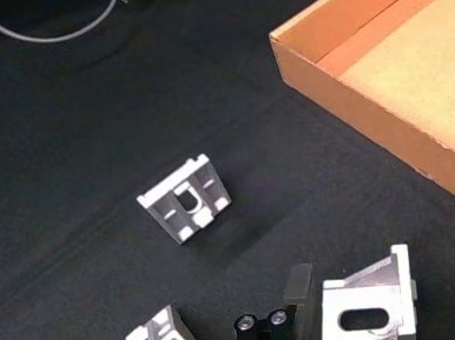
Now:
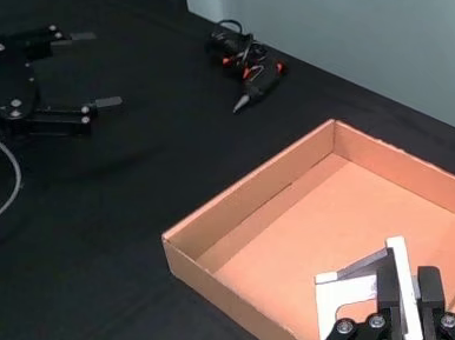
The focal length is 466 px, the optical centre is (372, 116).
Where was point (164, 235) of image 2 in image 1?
[272, 34]
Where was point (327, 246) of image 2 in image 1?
out of view
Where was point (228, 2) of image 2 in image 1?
out of view
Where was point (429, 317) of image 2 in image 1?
on the gripper
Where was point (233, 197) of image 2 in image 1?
out of view
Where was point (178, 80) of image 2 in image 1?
out of view
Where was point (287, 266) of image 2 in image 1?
[415, 76]
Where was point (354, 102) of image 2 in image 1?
out of view
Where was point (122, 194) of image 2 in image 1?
[224, 7]
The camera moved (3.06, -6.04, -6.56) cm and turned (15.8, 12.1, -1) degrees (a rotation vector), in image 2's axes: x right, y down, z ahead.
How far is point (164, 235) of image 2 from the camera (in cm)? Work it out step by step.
Same point in image 1: (272, 34)
Lens distortion: small
Corrected for the turn = (272, 34) rotated by (-15.8, -12.1, 1) degrees = (164, 160)
Parallax in y = 160 - 235 = -75 px
Pixels from centre = 160 - 116 = 44 px
Depth = (focal length * move down - pixels from centre * move ahead) / parallax = (466 * (-6.04) - 44 * (-6.56)) / (-75) = (-2814.64 - (-288.64)) / (-75) = -2526 / (-75) = 33.7 cm
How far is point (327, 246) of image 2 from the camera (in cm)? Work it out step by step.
Same point in image 1: out of view, so can't triangulate
Estimated depth ≈ 38.4 cm
